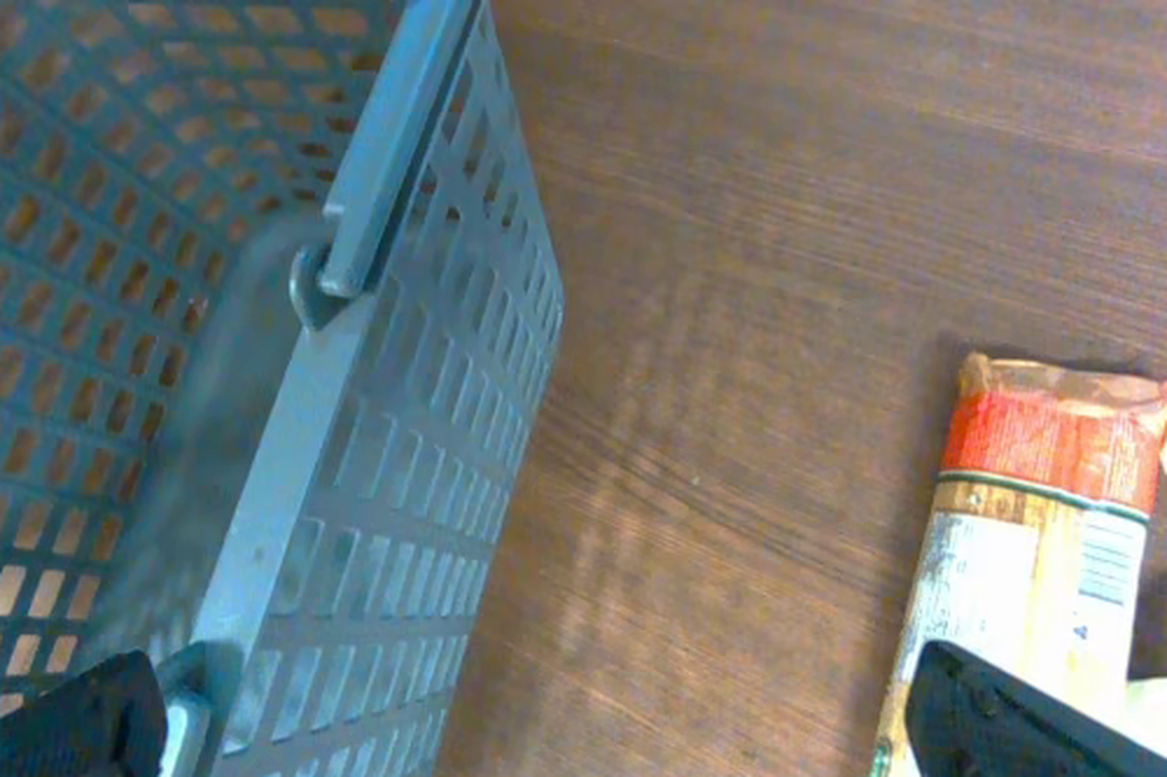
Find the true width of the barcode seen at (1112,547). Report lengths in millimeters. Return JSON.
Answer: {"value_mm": 25}
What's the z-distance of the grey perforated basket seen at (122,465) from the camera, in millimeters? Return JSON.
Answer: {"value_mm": 448}
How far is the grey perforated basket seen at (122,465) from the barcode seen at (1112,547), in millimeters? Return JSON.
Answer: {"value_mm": 515}
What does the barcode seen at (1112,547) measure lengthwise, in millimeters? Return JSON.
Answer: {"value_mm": 37}
